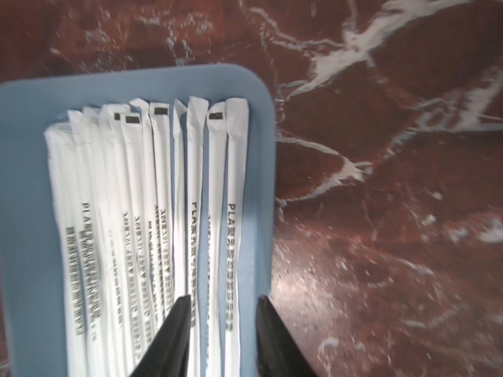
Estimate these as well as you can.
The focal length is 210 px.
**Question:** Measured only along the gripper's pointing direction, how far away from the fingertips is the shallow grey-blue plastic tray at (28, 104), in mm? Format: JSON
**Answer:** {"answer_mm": 104}

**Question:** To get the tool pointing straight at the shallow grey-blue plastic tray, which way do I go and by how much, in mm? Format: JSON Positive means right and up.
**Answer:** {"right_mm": -147, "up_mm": 68}

